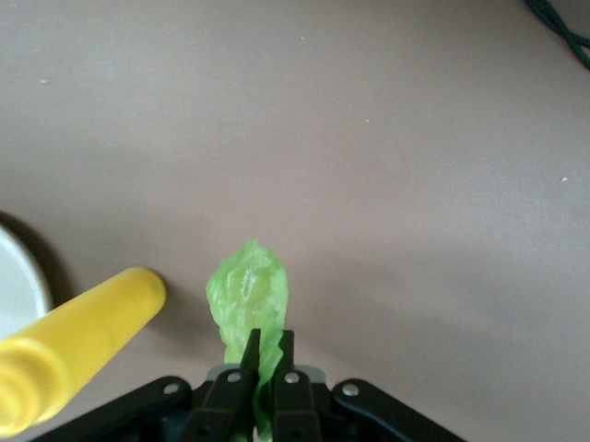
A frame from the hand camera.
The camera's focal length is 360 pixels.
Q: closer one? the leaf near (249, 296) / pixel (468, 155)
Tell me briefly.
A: The leaf near (249, 296).
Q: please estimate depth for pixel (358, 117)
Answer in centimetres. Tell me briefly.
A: About 28.1 centimeters.
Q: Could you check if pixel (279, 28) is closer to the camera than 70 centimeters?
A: Yes.
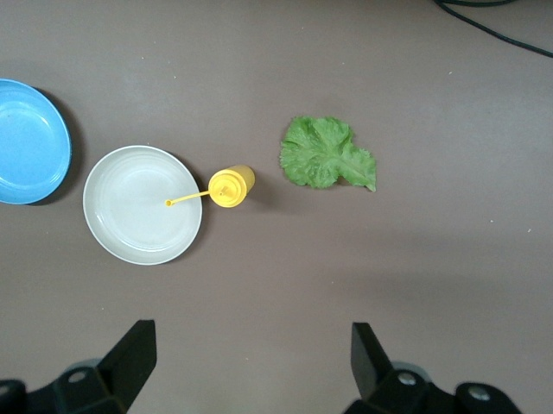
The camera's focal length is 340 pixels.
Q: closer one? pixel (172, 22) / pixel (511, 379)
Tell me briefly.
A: Pixel (172, 22).
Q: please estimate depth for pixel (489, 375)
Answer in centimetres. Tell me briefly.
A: About 59.8 centimeters.
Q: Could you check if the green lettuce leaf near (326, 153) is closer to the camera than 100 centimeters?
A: Yes.
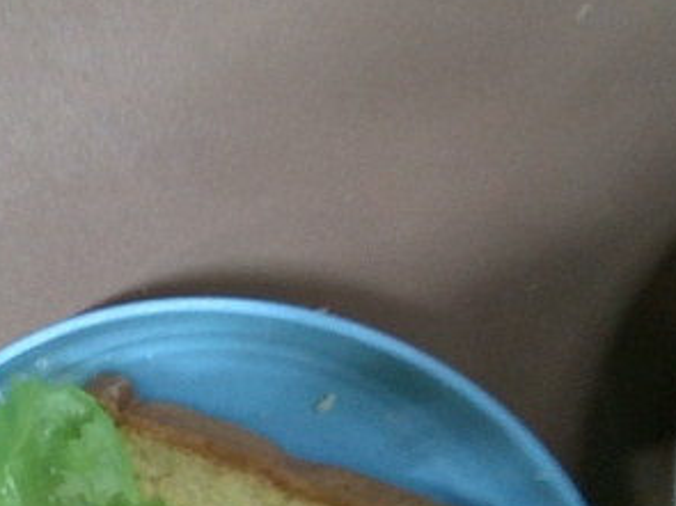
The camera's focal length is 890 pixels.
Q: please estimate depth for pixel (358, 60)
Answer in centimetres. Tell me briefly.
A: About 21.1 centimeters.
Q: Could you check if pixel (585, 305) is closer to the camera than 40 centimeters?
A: Yes.
